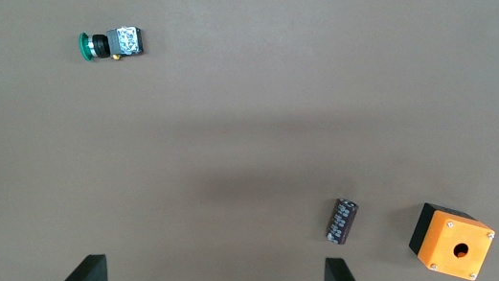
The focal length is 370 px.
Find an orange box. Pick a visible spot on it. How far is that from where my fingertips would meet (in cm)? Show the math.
Where the fingertips would meet: pixel (219, 267), depth ≈ 16.4 cm
Orange box: pixel (450, 241), depth ≈ 50.4 cm
Ahead = object depth - fingertip depth = 50.4 - 16.4 = 34.0 cm
Right of the fingertips ≈ 29.4 cm
Down from the fingertips ≈ 9.0 cm
Total distance = √(ahead² + right² + down²) = √(34.0² + 29.4² + 9.0²) = 45.8 cm
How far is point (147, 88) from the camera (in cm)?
53.3
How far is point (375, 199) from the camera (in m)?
0.558
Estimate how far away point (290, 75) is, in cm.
52.7
